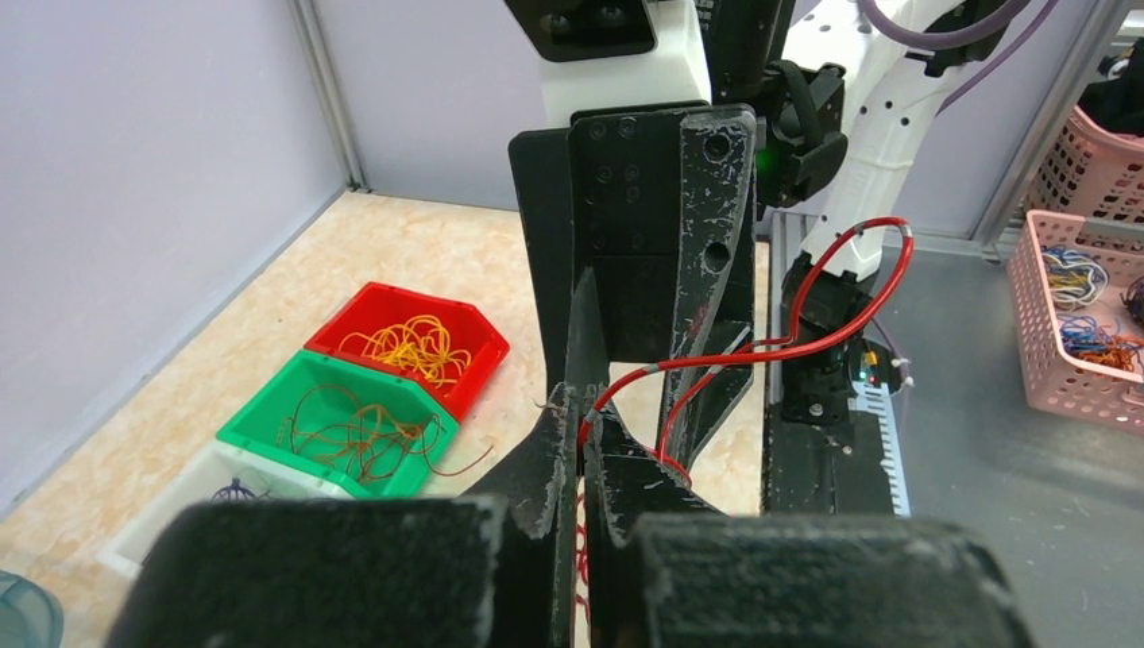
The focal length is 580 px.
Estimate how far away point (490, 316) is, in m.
0.753
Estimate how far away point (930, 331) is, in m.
0.714
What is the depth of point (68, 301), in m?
0.611
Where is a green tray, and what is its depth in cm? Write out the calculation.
Position in the image: (312, 370)
Edge pixels: (262, 388), (439, 462)
Span in the image = sqrt((439 - 262)^2 + (462 - 388)^2) = 192 px
Actual span: about 18.8 cm
Depth = focal length * actual span / span in the image = 580 * 18.8 / 192 = 56.8 cm
